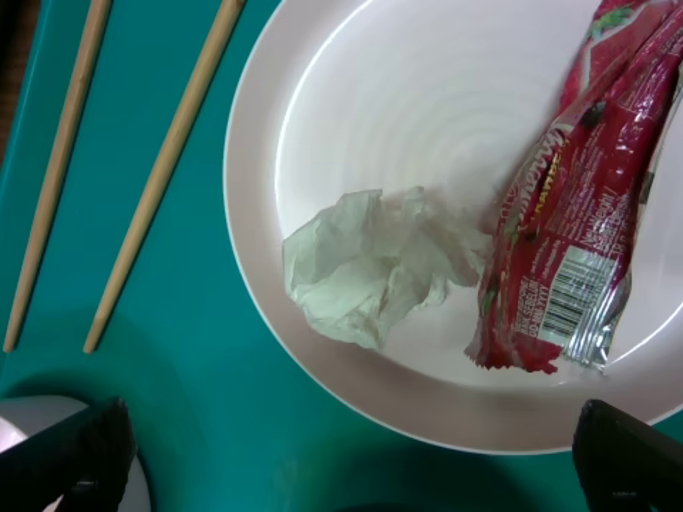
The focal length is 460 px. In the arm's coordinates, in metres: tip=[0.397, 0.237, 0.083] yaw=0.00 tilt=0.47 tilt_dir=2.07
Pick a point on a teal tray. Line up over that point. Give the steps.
Teal tray: at (256, 445)
Spot straight below the gripper: (403, 341)
Gap right in the picture ~ -0.063 m
Gap up in the picture ~ -0.051 m
Picture right, in the arm's axes = (cos(yaw), sin(yaw)) = (cos(0.00), sin(0.00)) = (1.000, 0.000)
Picture up, in the arm's axes = (-sin(yaw), cos(yaw)) = (0.000, 1.000)
Move = gap right * picture right + gap up * picture up = -0.063 * (1.000, 0.000) + (-0.051) * (0.000, 1.000) = (-0.063, -0.051) m
Target = tip + move = (0.397, 0.237) + (-0.063, -0.051) = (0.334, 0.186) m
Length of the move = sqrt((-0.063)**2 + (-0.051)**2) = 0.081 m
Lined up before moving (within 0.02 m)? 0.081 >= 0.02, so no
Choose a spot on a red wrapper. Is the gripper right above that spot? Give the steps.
Red wrapper: at (552, 289)
Spot straight below the gripper: (403, 341)
Gap right in the picture ~ 0.051 m
Gap up in the picture ~ 0.022 m
Picture right, in the arm's axes = (cos(yaw), sin(yaw)) = (cos(0.00), sin(0.00)) = (1.000, 0.000)
Picture up, in the arm's axes = (-sin(yaw), cos(yaw)) = (0.000, 1.000)
Move = gap right * picture right + gap up * picture up = 0.051 * (1.000, 0.000) + 0.022 * (0.000, 1.000) = (0.051, 0.022) m
Target = tip + move = (0.397, 0.237) + (0.051, 0.022) = (0.448, 0.259) m
Length of the move = sqrt(0.051**2 + 0.022**2) = 0.056 m
Lined up (within 0.02 m)? 0.056 >= 0.02, so no
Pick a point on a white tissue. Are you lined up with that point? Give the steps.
White tissue: at (379, 251)
Spot straight below the gripper: (403, 341)
Gap right in the picture ~ -0.003 m
Gap up in the picture ~ 0.034 m
Picture right, in the arm's axes = (cos(yaw), sin(yaw)) = (cos(0.00), sin(0.00)) = (1.000, 0.000)
Picture up, in the arm's axes = (-sin(yaw), cos(yaw)) = (0.000, 1.000)
Move = gap right * picture right + gap up * picture up = -0.003 * (1.000, 0.000) + 0.034 * (0.000, 1.000) = (-0.003, 0.034) m
Target = tip + move = (0.397, 0.237) + (-0.003, 0.034) = (0.394, 0.271) m
Length of the move = sqrt((-0.003)**2 + 0.034**2) = 0.034 m
Lined up (within 0.02 m)? 0.034 >= 0.02, so no
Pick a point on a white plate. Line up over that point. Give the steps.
White plate: at (399, 91)
Spot straight below the gripper: (403, 341)
Gap right in the picture ~ -0.002 m
Gap up in the picture ~ 0.093 m
Picture right, in the arm's axes = (cos(yaw), sin(yaw)) = (cos(0.00), sin(0.00)) = (1.000, 0.000)
Picture up, in the arm's axes = (-sin(yaw), cos(yaw)) = (0.000, 1.000)
Move = gap right * picture right + gap up * picture up = -0.002 * (1.000, 0.000) + 0.093 * (0.000, 1.000) = (-0.002, 0.093) m
Target = tip + move = (0.397, 0.237) + (-0.002, 0.093) = (0.395, 0.330) m
Length of the move = sqrt((-0.002)**2 + 0.093**2) = 0.093 m
Lined up before moving (within 0.02 m)? 0.093 >= 0.02, so no
